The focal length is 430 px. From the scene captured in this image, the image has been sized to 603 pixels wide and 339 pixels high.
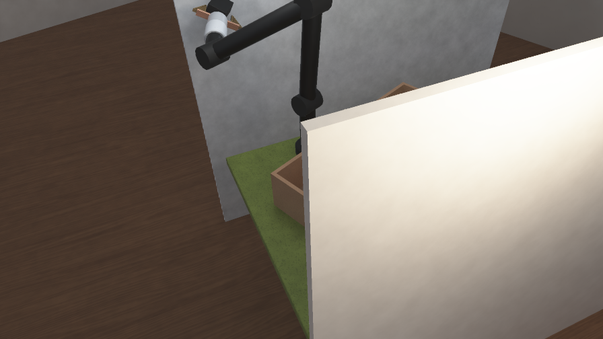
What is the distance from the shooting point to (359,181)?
22.88 inches

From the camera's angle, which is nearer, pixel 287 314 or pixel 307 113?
pixel 307 113

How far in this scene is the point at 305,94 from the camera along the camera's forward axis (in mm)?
1202

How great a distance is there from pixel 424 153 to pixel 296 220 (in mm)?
615

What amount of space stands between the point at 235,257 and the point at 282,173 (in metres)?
0.871

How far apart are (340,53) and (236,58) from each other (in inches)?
16.83

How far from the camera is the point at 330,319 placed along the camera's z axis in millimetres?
800

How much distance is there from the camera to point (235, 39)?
1.107 metres

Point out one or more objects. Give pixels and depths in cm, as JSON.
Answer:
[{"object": "box", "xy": [220, 7], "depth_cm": 130.8}]

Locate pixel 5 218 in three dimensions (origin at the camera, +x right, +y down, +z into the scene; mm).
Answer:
(-1447, 241, 2115)

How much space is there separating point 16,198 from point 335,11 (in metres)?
1.852

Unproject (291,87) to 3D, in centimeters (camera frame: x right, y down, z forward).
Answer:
(-4.2, -32.5, 172.5)

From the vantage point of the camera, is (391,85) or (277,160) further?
(391,85)

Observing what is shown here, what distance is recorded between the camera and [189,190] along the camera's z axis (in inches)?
87.42

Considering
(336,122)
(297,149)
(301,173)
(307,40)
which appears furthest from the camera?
(297,149)

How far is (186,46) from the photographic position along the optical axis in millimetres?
1451

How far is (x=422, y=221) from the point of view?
2.342 feet

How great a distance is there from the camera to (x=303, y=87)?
3.903 feet
